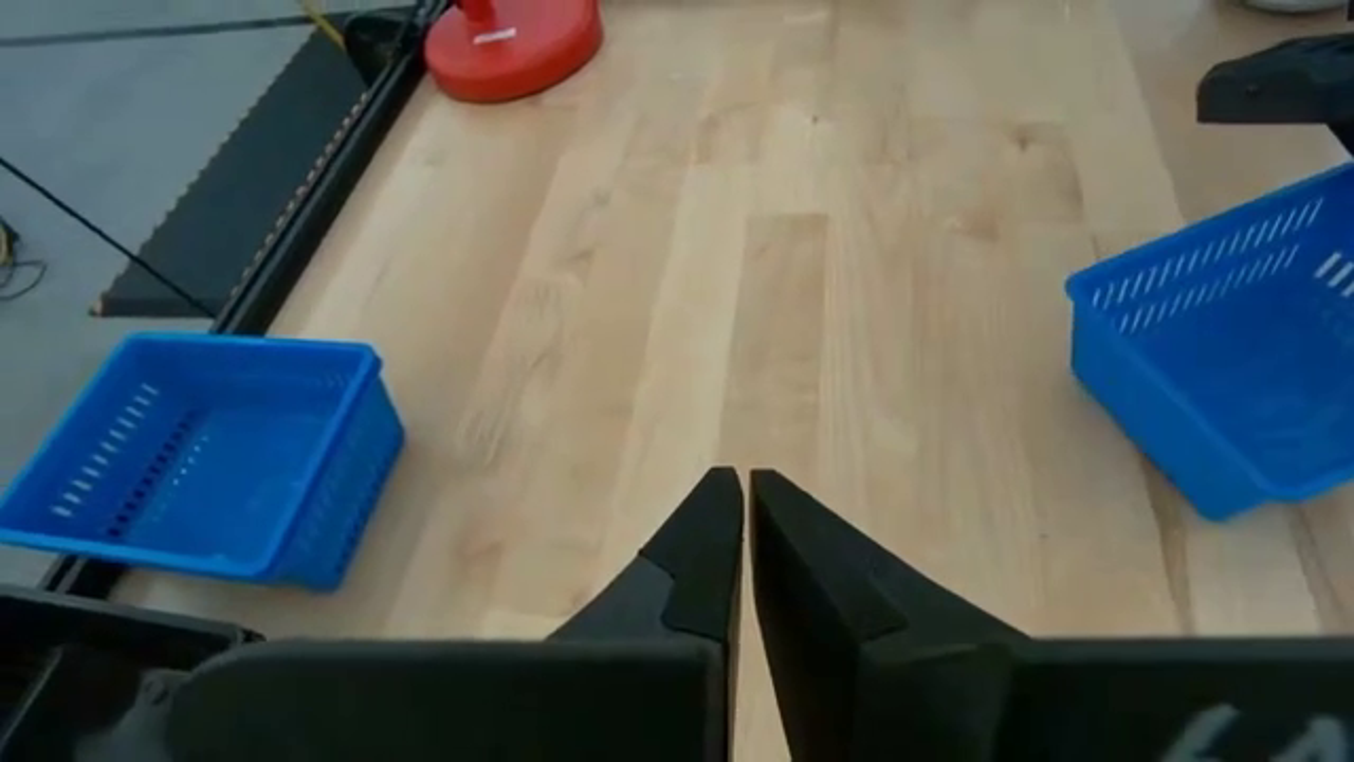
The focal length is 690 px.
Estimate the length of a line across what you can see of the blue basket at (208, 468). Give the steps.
Actual span: about 15.4 cm
Edges: (54, 432), (388, 473)
Span in pixels = sqrt((388 - 54)^2 + (473 - 432)^2) = 337 px
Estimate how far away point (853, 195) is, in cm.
41.3
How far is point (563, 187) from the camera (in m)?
0.463
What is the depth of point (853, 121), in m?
0.451
